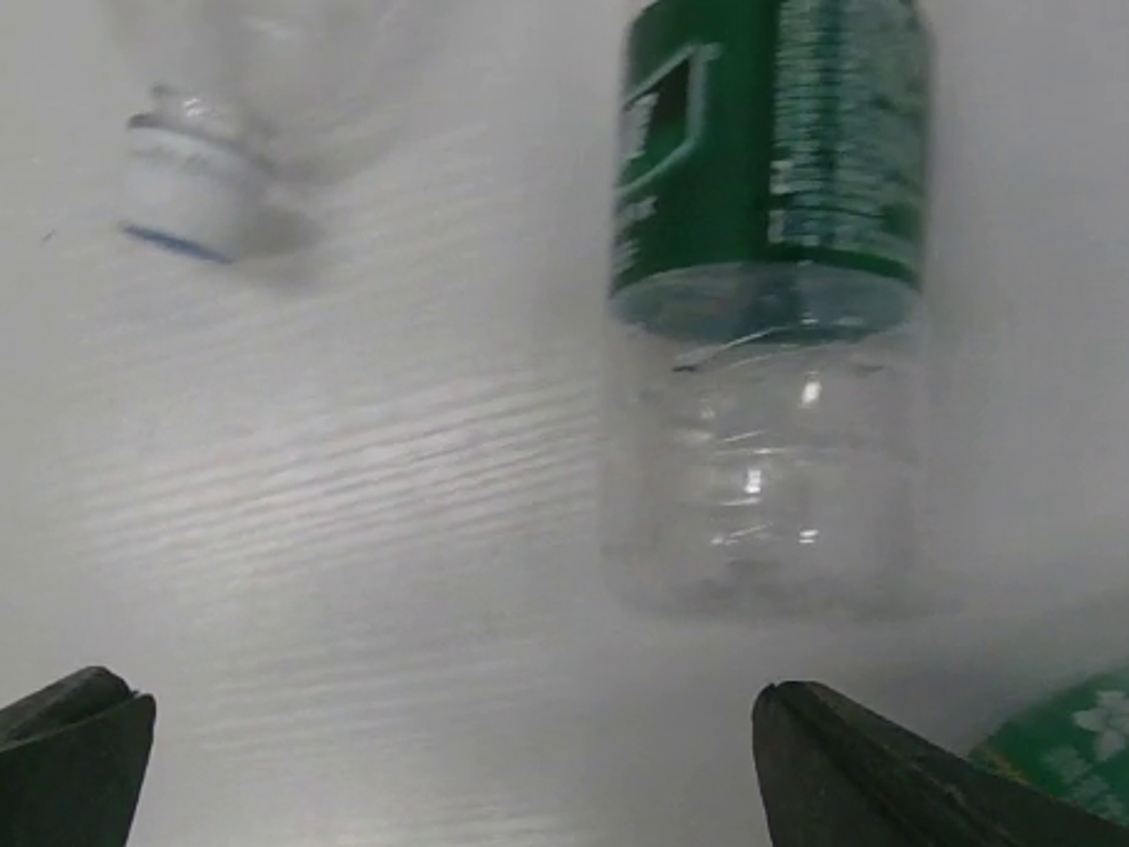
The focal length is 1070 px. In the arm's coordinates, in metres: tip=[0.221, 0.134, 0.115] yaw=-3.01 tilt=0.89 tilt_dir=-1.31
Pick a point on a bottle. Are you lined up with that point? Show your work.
Bottle: at (768, 211)
Where the gripper would land, going straight down: (525, 651)
Offset right in the picture: about 0.049 m
Offset up in the picture: about 0.081 m
Picture right, in the arm's axes = (cos(yaw), sin(yaw)) = (cos(-3.01), sin(-3.01)) = (-0.991, -0.131)
Picture up, in the arm's axes = (-sin(yaw), cos(yaw)) = (0.131, -0.991)
Move = offset right * picture right + offset up * picture up = 0.049 * (-0.991, -0.131) + 0.081 * (0.131, -0.991) = (-0.038, -0.087) m
New position = tip + move = (0.221, 0.134) + (-0.038, -0.087) = (0.183, 0.047) m
Length of the move = sqrt((-0.038)^2 + (-0.087)^2) = 0.095 m
Lined up (within 0.02 m)? 0.095 >= 0.02, so no
